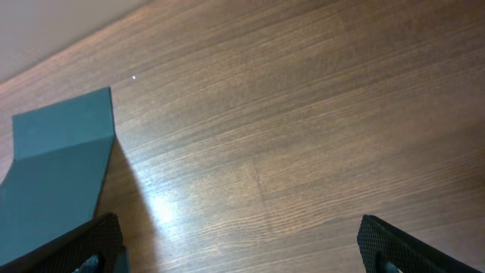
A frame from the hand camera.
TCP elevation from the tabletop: 8.6 inches
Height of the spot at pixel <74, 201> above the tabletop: 0.9 inches
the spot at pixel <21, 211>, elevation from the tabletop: 1.1 inches
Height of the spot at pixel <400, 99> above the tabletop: 0.0 inches
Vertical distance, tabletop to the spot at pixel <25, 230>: 1.7 inches
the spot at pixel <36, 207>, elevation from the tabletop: 1.0 inches
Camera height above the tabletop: 12.4 inches
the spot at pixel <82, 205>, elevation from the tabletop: 1.0 inches
